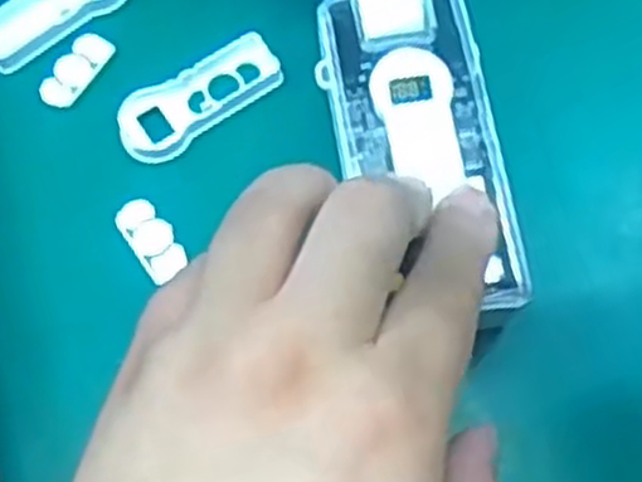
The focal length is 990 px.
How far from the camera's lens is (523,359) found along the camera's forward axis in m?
0.299

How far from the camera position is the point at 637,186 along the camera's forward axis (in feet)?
0.968

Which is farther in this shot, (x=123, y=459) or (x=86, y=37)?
(x=86, y=37)

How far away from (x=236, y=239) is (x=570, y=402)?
119 millimetres

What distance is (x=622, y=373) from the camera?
0.965ft

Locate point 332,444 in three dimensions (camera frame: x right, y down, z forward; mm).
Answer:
(3, 44, 211)

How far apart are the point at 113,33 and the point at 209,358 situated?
15.6 centimetres

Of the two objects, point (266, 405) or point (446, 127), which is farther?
point (446, 127)

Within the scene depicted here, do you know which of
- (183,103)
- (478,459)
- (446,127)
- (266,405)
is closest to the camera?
(266,405)

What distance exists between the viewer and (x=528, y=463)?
0.294 meters

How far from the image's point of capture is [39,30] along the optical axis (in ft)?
1.094

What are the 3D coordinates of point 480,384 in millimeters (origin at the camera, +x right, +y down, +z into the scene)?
(48, 43, 299)

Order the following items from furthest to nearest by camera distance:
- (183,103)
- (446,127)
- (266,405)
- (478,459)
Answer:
(183,103) → (446,127) → (478,459) → (266,405)

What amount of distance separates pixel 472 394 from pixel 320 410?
9.6 cm

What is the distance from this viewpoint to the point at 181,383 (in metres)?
0.227

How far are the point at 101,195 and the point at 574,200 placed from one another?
147 mm

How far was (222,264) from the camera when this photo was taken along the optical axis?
0.241m

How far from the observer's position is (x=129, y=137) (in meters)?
0.322

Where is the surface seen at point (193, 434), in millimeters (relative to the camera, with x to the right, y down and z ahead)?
(-28, 43, 218)

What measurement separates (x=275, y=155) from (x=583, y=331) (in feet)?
0.371

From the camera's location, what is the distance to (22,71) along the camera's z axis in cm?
33.6
